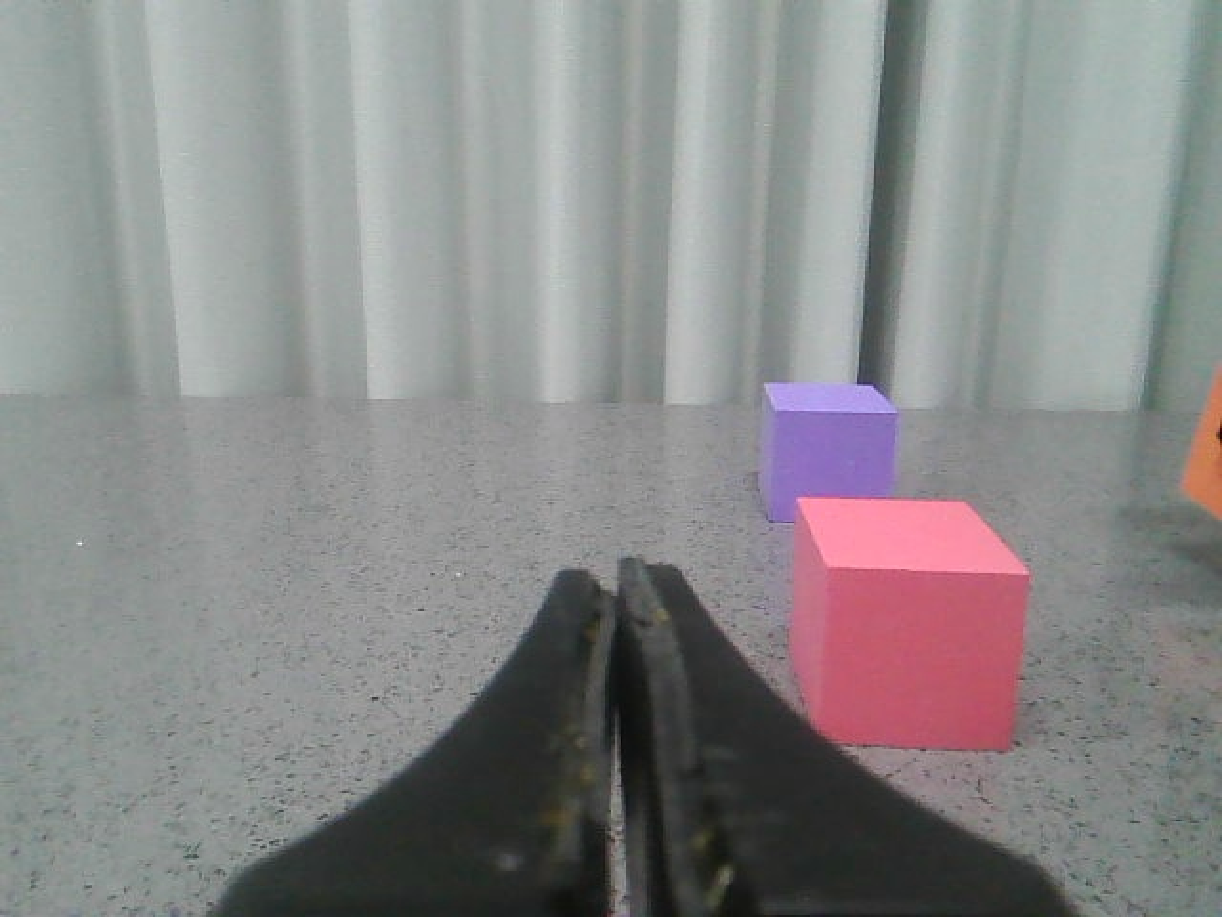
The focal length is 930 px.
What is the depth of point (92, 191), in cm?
70.9
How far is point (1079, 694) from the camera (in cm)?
32.2
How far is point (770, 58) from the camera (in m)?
0.671
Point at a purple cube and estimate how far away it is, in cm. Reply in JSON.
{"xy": [825, 434], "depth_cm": 46.5}
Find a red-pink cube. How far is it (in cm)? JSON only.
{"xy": [909, 591], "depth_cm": 27.8}
